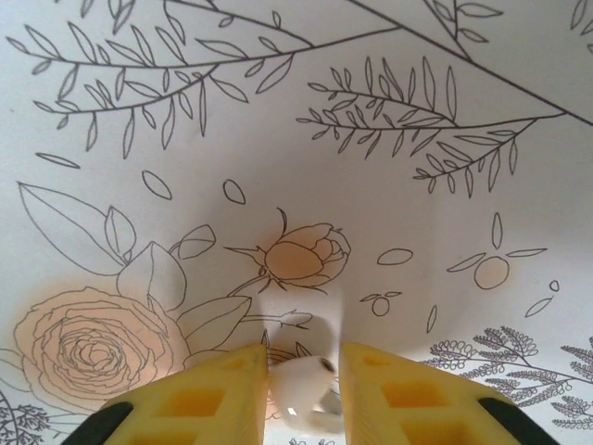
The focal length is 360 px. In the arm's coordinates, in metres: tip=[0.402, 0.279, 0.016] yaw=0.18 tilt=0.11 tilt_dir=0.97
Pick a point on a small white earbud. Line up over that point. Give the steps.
Small white earbud: pixel (299, 382)
Spot straight below the gripper: (303, 360)
Offset right in the image ~ -0.001 m
Offset up in the image ~ -0.006 m
Image right, in the arm's axes = (cos(yaw), sin(yaw)) = (cos(0.18), sin(0.18)) = (0.984, 0.179)
Image up, in the arm's axes = (-sin(yaw), cos(yaw)) = (-0.179, 0.984)
Move = offset right * image right + offset up * image up = -0.001 * (0.984, 0.179) + (-0.006) * (-0.179, 0.984) = (0.000, -0.006) m
Target = tip + move = (0.402, 0.279) + (0.000, -0.006) = (0.402, 0.273) m
Distance to move = sqrt(0.000**2 + (-0.006)**2) = 0.006 m
Lined up before moving (within 0.02 m)? 0.006 < 0.02, so yes
